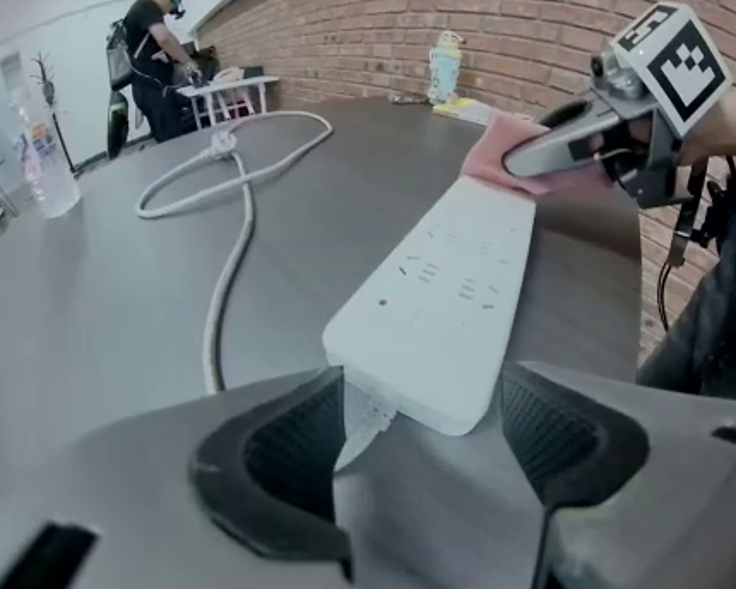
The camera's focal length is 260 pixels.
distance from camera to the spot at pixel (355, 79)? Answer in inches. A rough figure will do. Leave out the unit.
38
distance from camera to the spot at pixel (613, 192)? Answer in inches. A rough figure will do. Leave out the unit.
11
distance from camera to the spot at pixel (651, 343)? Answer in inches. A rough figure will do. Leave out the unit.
25
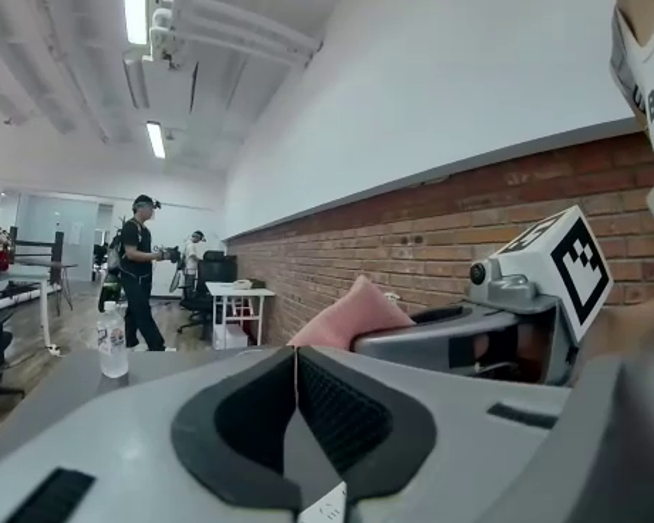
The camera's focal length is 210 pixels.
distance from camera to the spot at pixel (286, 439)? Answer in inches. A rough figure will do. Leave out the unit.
14
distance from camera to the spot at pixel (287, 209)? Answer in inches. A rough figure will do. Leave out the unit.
66
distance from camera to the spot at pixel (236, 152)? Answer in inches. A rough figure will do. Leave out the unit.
148
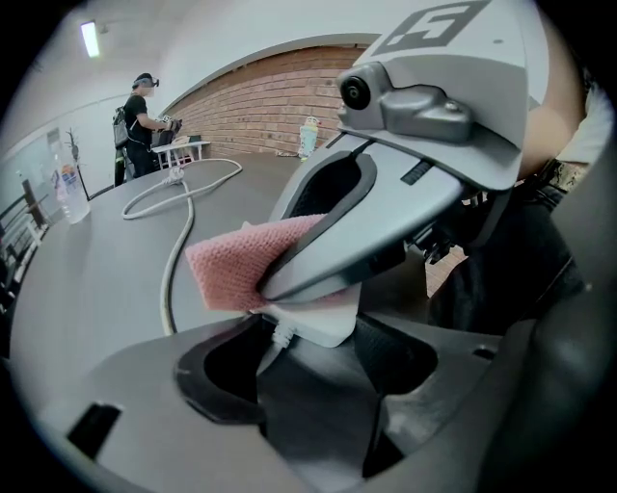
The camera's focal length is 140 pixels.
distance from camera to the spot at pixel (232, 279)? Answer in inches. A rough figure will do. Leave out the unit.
3
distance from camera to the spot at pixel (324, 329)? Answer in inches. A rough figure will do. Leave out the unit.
3
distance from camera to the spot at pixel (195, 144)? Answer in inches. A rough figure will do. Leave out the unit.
48
